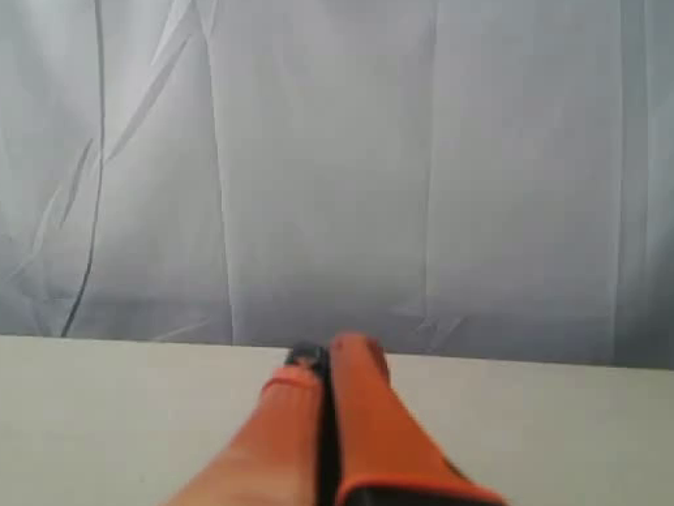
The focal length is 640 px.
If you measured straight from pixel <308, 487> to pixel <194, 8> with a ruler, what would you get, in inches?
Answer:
Close to 26.4 in.
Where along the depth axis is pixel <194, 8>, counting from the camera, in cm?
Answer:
Maybe 66.3 cm.
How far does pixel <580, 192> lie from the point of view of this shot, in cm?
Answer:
I'd say 70.5 cm.
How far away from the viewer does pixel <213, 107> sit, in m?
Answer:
Roughly 0.711 m.
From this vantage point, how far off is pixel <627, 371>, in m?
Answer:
I'd say 0.701 m.
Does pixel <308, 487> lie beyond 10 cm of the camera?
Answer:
No
